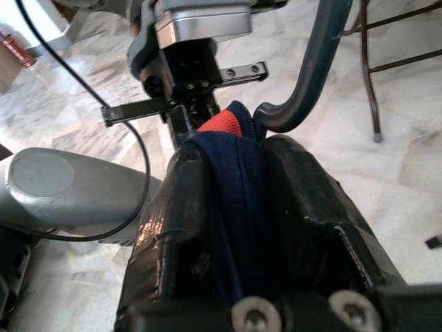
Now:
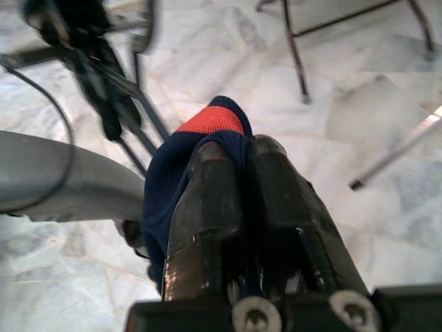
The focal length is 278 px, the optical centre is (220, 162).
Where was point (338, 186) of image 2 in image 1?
[412, 241]
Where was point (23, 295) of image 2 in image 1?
[75, 294]
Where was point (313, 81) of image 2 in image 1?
[388, 119]
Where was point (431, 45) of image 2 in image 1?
out of view
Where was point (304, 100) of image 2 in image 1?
[375, 139]
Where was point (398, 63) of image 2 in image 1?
out of view
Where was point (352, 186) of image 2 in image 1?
[429, 243]
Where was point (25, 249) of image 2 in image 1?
[84, 250]
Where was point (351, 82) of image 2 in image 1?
[435, 124]
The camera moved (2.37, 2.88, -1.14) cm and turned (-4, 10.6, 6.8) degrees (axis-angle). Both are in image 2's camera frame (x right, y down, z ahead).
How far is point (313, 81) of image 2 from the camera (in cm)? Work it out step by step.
In image 1: (388, 119)
Lens distortion: small
With the camera's turn undone = (388, 119) rotated by (4, -10.6, -6.8) degrees = (319, 88)
Parallax in y = 88 - 81 = 7 px, too small to triangulate
Depth ≈ 103.6 cm
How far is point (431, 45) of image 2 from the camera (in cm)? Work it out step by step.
In image 1: out of view, so can't triangulate
Depth ≈ 94.3 cm
